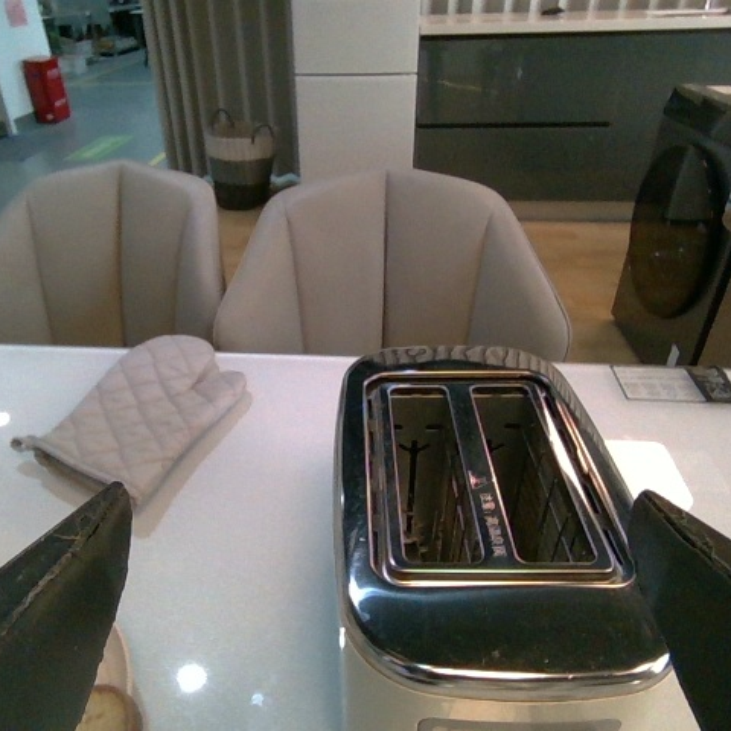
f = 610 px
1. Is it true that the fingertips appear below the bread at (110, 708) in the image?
no
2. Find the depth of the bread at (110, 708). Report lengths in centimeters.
36 centimeters
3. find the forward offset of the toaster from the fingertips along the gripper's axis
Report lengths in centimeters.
10 centimeters
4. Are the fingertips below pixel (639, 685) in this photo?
no
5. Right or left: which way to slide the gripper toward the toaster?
right
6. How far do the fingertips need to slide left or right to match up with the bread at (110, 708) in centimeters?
14 centimeters to the left
